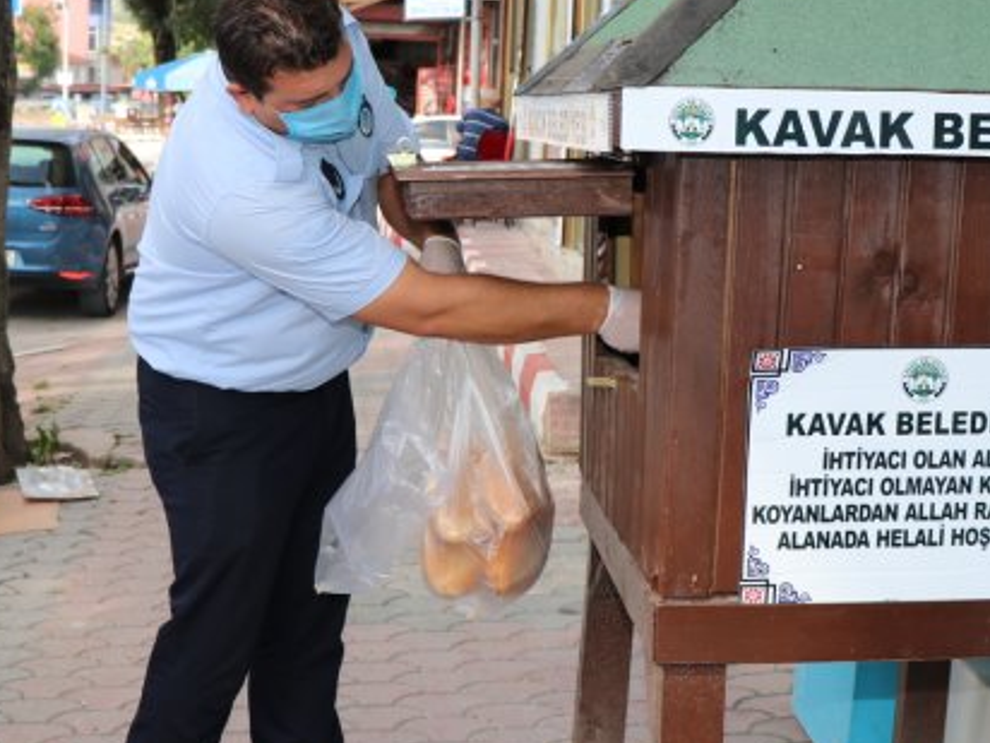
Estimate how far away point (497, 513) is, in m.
3.275
